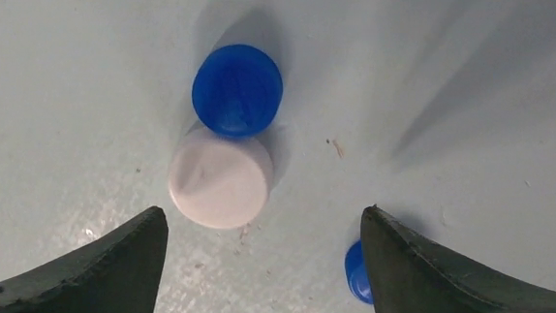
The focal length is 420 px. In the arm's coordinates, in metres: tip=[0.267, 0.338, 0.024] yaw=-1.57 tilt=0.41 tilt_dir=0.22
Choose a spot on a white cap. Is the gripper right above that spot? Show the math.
White cap: pixel (222, 167)
Where the gripper would land: (264, 201)
Offset right in the image ≈ -0.015 m
Offset up in the image ≈ 0.013 m
Image right, in the arm's axes = (cos(yaw), sin(yaw)) = (cos(-1.57), sin(-1.57)) = (0.001, -1.000)
Image up, in the arm's axes = (-sin(yaw), cos(yaw)) = (1.000, 0.001)
Move = offset right * image right + offset up * image up = -0.015 * (0.001, -1.000) + 0.013 * (1.000, 0.001) = (0.013, 0.015) m
Goal = tip + move = (0.267, 0.338) + (0.013, 0.015) = (0.280, 0.353) m
Distance to move = sqrt(0.013^2 + 0.015^2) = 0.01985 m
Lined up (within 0.02 m)? 0.01985 < 0.02, so yes
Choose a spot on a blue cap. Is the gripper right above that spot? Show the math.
Blue cap: pixel (238, 82)
Where the gripper would land: (264, 201)
Offset right in the image ≈ -0.007 m
Offset up in the image ≈ 0.046 m
Image right, in the arm's axes = (cos(yaw), sin(yaw)) = (cos(-1.57), sin(-1.57)) = (0.001, -1.000)
Image up, in the arm's axes = (-sin(yaw), cos(yaw)) = (1.000, 0.001)
Move = offset right * image right + offset up * image up = -0.007 * (0.001, -1.000) + 0.046 * (1.000, 0.001) = (0.046, 0.007) m
Goal = tip + move = (0.267, 0.338) + (0.046, 0.007) = (0.313, 0.345) m
Distance to move = sqrt(0.046^2 + 0.007^2) = 0.047 m
Lined up (within 0.02 m)? 0.047 >= 0.02, so no
